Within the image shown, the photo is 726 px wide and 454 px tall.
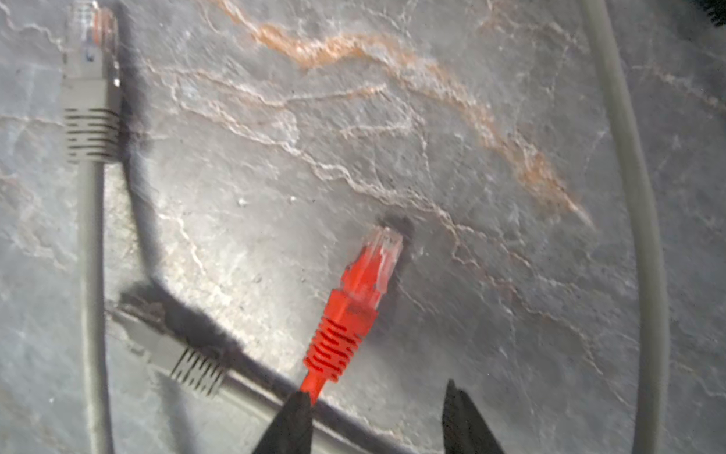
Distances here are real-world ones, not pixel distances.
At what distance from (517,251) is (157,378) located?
0.125m

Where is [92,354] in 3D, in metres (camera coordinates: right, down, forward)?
(-0.080, 0.035, 0.124)

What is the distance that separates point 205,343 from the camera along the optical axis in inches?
5.31

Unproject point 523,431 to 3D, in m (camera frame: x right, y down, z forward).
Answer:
(0.055, 0.064, 0.138)

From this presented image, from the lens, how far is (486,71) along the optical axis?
0.119 meters

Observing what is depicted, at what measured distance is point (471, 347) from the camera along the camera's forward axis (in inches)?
5.26

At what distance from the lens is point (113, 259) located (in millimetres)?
131

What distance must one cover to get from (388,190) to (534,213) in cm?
4.8

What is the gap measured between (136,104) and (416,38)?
3.54 inches

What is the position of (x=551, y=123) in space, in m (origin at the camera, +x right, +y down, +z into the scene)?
(0.061, -0.031, 0.122)

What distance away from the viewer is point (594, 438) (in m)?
0.138

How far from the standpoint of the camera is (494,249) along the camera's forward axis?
128 millimetres

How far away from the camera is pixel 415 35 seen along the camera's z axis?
11.8cm

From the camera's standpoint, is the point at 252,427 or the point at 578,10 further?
the point at 252,427

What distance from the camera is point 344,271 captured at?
13.0cm

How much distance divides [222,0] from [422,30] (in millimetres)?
63

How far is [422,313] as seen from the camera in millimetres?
132

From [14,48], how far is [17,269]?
65 millimetres

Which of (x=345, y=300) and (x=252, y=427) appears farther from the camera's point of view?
(x=252, y=427)

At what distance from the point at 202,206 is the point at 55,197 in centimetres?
4.7
